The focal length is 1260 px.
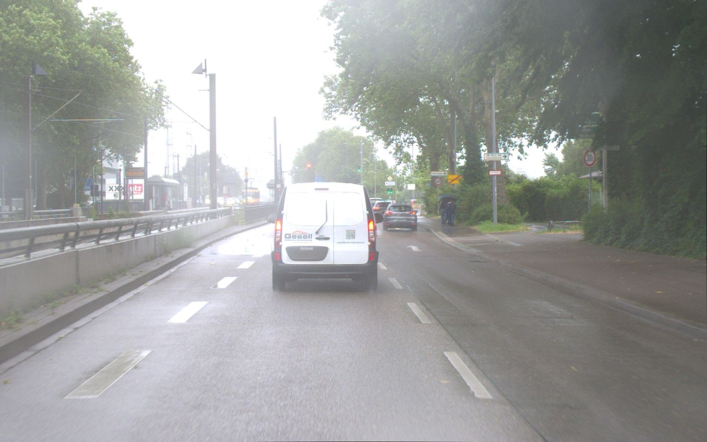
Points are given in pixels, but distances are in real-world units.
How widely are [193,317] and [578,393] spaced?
7357 millimetres

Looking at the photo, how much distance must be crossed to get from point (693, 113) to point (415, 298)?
44.9ft

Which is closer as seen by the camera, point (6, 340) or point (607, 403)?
point (607, 403)

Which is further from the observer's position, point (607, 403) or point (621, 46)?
point (621, 46)

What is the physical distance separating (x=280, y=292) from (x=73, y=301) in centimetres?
430

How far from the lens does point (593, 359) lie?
12.2m

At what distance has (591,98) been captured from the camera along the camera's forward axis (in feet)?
107

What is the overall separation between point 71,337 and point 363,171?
22.8 feet

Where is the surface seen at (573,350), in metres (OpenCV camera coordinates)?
(2.31, 1.39, 13.15)

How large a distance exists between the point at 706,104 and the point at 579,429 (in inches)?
973

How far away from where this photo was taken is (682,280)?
21838 millimetres

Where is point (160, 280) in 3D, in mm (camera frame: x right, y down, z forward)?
(-3489, 1167, 23076)

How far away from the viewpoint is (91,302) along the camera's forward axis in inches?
658

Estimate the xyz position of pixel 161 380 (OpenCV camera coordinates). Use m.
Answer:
(-1.59, 1.36, 10.55)

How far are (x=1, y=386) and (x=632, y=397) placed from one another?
514 centimetres

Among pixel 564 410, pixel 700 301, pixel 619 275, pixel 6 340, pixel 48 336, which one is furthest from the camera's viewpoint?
pixel 619 275

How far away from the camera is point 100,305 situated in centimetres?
1671

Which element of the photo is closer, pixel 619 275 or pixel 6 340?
pixel 6 340

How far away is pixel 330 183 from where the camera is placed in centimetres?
1988

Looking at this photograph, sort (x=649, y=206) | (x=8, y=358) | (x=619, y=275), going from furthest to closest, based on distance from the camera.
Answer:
(x=649, y=206) → (x=619, y=275) → (x=8, y=358)

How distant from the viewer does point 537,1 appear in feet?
90.6

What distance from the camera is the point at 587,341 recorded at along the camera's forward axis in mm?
14036

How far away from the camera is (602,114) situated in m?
32.1
